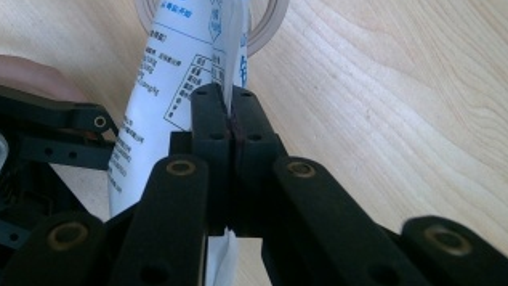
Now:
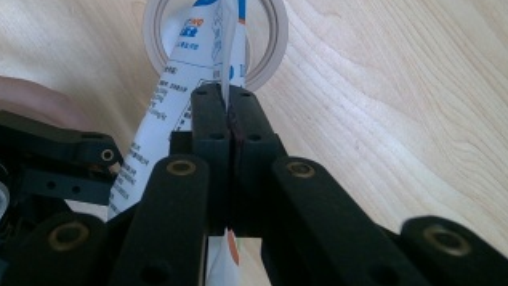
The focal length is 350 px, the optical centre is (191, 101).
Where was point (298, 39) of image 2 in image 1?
[302, 5]
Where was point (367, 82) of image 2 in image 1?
[377, 48]
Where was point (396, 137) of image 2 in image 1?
[409, 105]
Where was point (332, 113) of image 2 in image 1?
[340, 82]
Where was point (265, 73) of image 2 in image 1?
[265, 32]
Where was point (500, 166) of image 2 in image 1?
out of view
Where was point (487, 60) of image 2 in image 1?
[506, 19]
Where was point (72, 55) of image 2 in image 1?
[66, 31]
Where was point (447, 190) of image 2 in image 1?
[465, 159]
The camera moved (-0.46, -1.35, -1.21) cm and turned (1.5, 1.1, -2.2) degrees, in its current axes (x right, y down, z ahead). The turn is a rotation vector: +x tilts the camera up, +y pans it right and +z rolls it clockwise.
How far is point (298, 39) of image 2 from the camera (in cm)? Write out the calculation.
In image 1: (302, 5)
Lens distortion: small
With the camera's turn undone = (302, 5) rotated by (-1.5, -1.1, 2.2) degrees = (297, 19)
Parallax in y = 19 - 39 = -20 px
Pixels from centre = 19 - 101 = -82 px
Depth = (focal length · move down - pixels from centre · move ahead) / parallax = (350 · (-1.35) - (-82) · (-1.21)) / (-20) = (-472.5 - 99.22) / (-20) = -571.72 / (-20) = 28.6 cm
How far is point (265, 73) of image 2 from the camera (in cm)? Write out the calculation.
In image 1: (265, 32)
Lens distortion: small
With the camera's turn undone = (265, 32) rotated by (-1.5, -1.1, 2.2) degrees = (260, 44)
Parallax in y = 44 - 73 = -29 px
Pixels from centre = 44 - 101 = -57 px
Depth = (focal length · move down - pixels from centre · move ahead) / parallax = (350 · (-1.35) - (-57) · (-1.21)) / (-29) = (-472.5 - 68.97) / (-29) = -541.47 / (-29) = 18.7 cm
